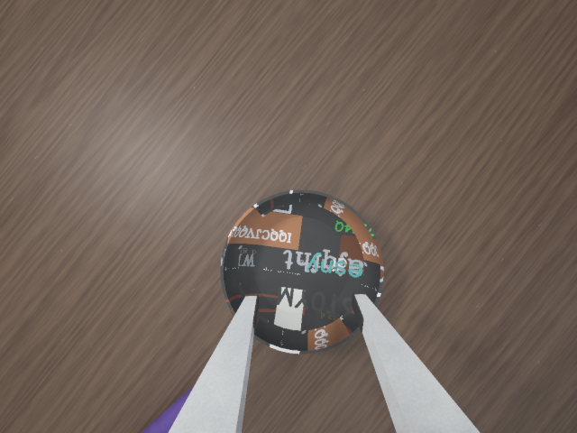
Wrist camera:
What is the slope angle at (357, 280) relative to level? around 42 deg
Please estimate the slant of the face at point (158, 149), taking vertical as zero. around 90 deg
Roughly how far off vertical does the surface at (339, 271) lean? around 90 deg
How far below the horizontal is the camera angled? around 87 deg
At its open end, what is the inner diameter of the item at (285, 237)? around 10.6 centimetres
